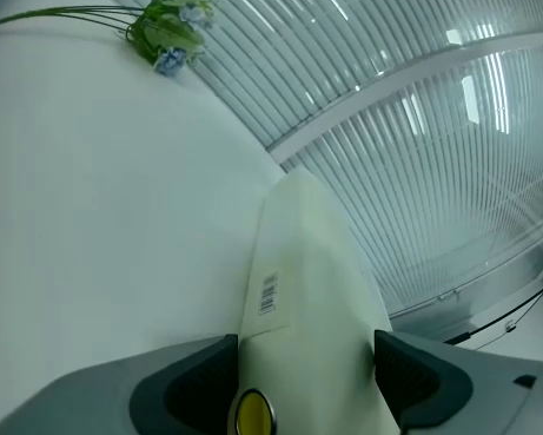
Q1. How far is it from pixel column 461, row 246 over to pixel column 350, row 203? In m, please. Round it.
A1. 0.57 m or so.

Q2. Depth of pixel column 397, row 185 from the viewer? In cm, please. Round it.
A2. Somewhere near 40 cm.

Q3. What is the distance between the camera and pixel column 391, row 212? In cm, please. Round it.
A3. Approximately 44 cm.

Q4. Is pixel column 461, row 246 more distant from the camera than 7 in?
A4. yes

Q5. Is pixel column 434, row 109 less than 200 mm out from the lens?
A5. no

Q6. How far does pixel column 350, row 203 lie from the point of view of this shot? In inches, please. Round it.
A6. It's roughly 18 in from the lens.

